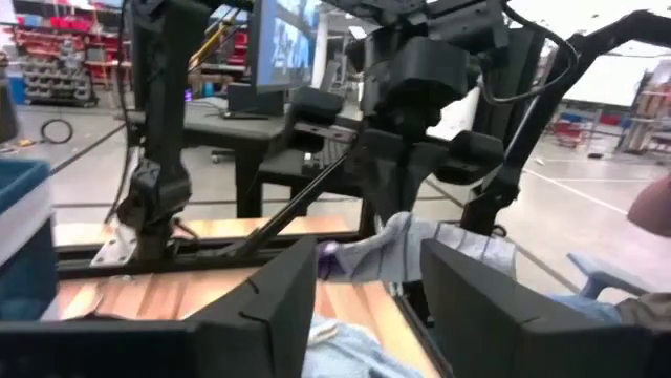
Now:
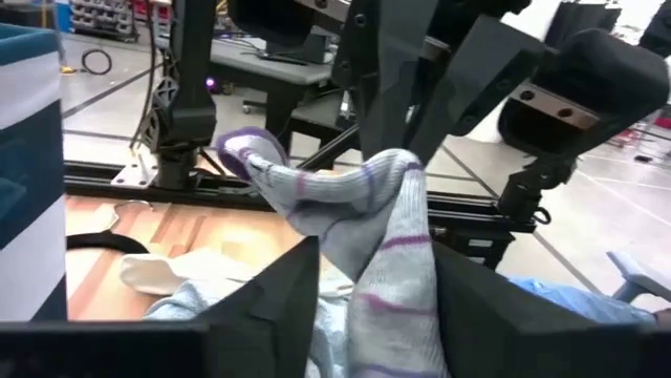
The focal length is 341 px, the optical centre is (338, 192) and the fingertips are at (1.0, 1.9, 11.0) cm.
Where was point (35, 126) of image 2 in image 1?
[35, 242]
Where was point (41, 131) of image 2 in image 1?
[40, 246]
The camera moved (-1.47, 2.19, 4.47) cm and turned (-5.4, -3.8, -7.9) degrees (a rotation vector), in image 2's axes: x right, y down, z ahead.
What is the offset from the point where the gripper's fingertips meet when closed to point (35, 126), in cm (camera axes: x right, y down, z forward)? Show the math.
In image 1: (35, 242)
Lens distortion: small
Without the rotation = (35, 242) rotated by (5.4, 3.8, 7.9) degrees = (73, 170)
Disparity in y = 170 - 126 = 44 px
Pixels from centre = 170 - 192 = -22 px
Depth = (focal length * move down - pixels from centre * move ahead) / disparity = (341 * 2.19 - (-22) * 4.47) / 44 = (746.79 - (-98.34)) / 44 = 845.13 / 44 = 19.2 cm
Right of the camera ~ -17.3 cm
Down from the camera ~ -3.8 cm
From the fingertips = (right, down, depth) - fingertips = (-17.3, -3.8, 19.2) - (1.0, 1.9, 11.0) = (-18.3, -5.7, 8.2) cm
Between the fingers? no
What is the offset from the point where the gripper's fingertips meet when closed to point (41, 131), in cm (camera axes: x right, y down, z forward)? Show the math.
In image 1: (40, 246)
Lens distortion: small
Without the rotation = (40, 246) rotated by (5.4, 3.8, 7.9) degrees = (77, 174)
Disparity in y = 174 - 131 = 43 px
Pixels from centre = 174 - 192 = -18 px
Depth = (focal length * move down - pixels from centre * move ahead) / disparity = (341 * 2.19 - (-18) * 4.47) / 43 = (746.79 - (-80.46)) / 43 = 827.25 / 43 = 19.2 cm
Right of the camera ~ -17.0 cm
Down from the camera ~ -3.5 cm
From the fingertips = (right, down, depth) - fingertips = (-17.0, -3.5, 19.2) - (1.0, 1.9, 11.0) = (-18.0, -5.4, 8.2) cm
Between the fingers? no
